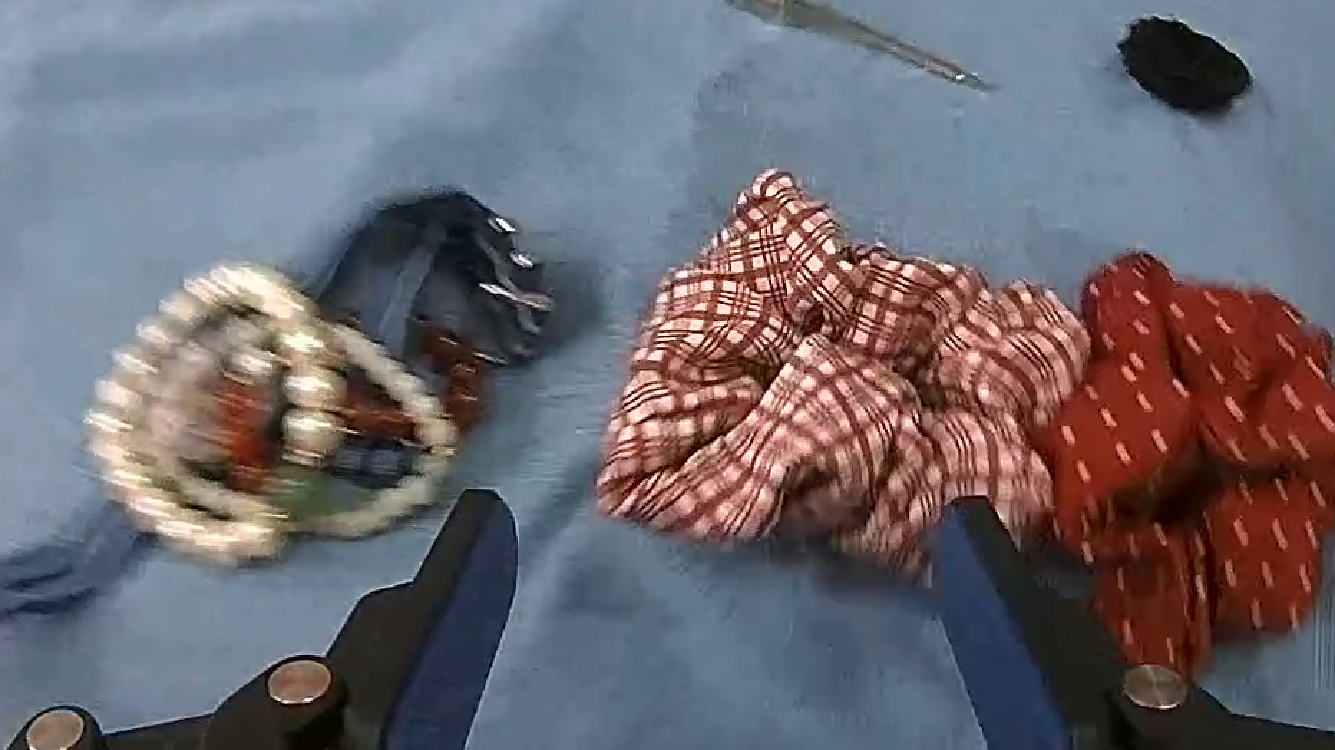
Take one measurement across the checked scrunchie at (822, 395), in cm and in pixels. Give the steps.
Actual size ≈ 7.5 cm
Opposite edges: (639, 330), (1039, 438)
Apparent size = √((1039 − 639)² + (438 − 330)²) = 414 px
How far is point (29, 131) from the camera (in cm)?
21.3
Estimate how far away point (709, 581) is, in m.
0.152
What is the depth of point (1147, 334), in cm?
15.6
